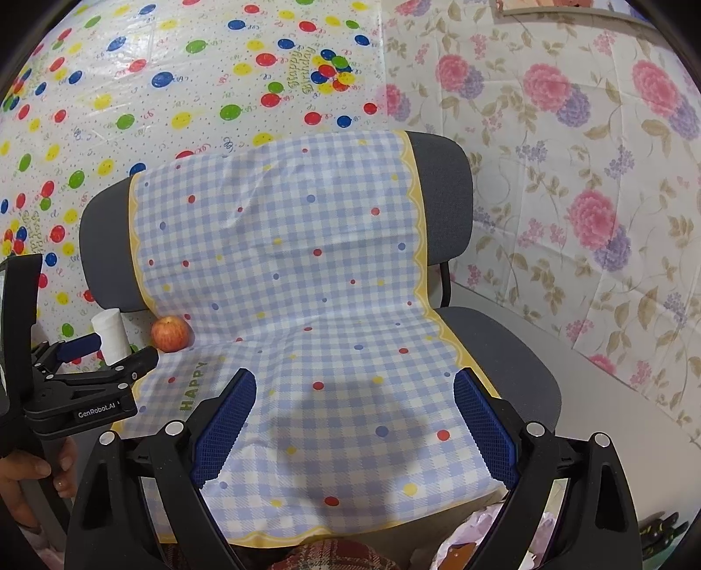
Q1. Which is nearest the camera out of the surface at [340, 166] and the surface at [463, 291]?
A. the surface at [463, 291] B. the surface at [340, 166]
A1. B

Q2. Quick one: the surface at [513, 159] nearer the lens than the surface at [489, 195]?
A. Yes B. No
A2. A

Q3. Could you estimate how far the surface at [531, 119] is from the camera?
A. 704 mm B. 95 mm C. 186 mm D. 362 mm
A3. D

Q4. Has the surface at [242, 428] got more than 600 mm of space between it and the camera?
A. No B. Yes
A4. A

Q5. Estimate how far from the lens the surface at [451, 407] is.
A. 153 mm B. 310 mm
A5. B

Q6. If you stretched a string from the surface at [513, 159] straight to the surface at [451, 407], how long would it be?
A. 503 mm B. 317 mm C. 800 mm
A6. A

